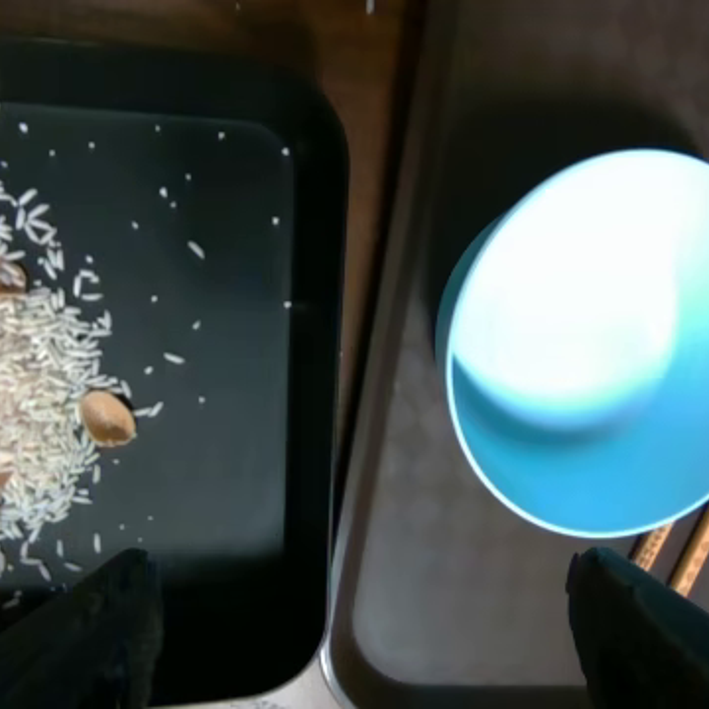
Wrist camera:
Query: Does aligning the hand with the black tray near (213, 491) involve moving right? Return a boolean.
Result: False
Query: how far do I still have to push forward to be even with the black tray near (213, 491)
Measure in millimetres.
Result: 108 mm.
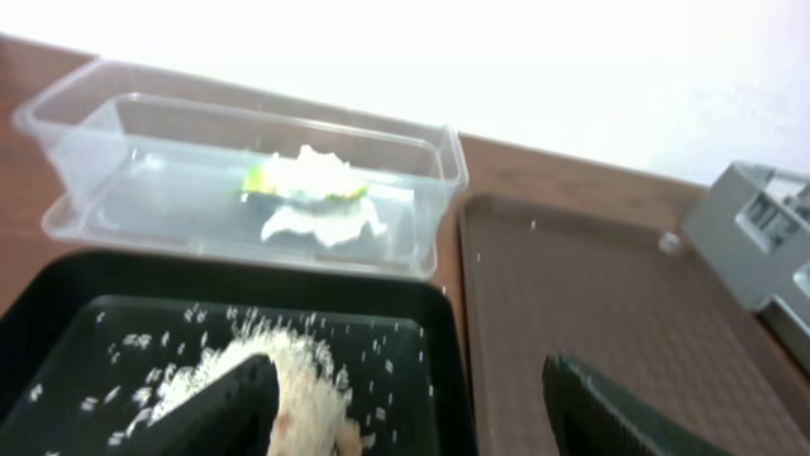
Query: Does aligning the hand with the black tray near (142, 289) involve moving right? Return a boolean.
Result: False
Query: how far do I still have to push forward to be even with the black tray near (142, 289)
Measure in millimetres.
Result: 174 mm.
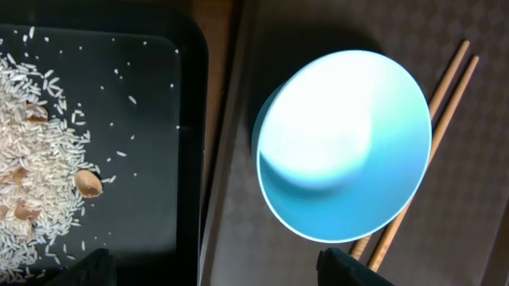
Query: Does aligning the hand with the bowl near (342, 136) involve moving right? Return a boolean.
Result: True
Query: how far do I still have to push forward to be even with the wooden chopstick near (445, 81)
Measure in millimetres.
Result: 181 mm.
